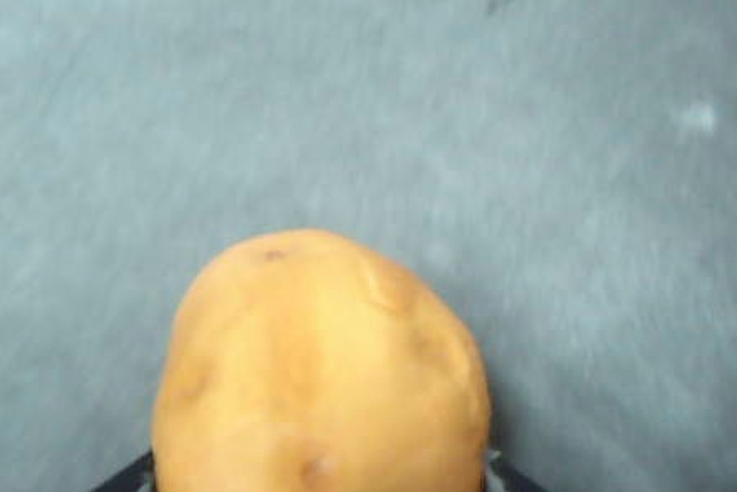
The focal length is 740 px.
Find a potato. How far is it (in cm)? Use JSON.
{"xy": [322, 421], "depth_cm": 10.2}
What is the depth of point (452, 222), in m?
0.193
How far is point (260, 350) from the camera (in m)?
0.108
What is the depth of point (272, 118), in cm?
20.7
